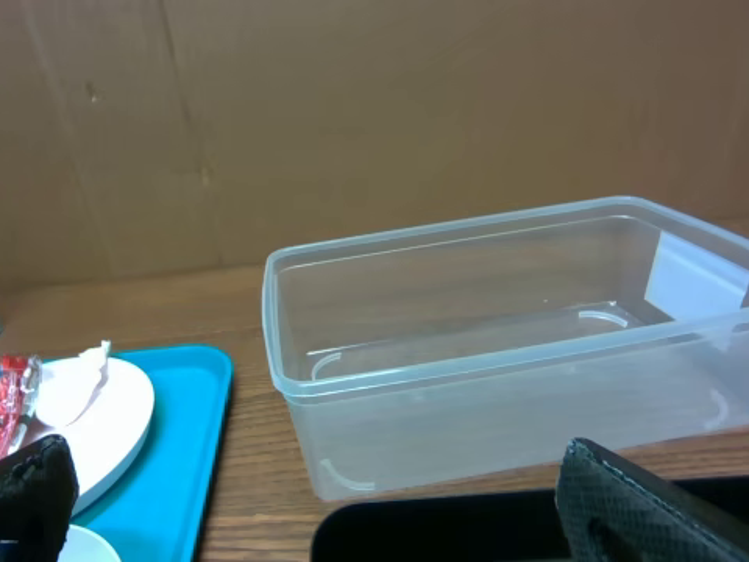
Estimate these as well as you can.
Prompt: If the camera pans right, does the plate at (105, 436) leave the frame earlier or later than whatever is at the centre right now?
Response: earlier

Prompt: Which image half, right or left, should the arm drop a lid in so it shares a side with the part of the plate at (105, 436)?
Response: left

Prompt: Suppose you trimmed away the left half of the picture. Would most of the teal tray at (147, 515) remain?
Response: no

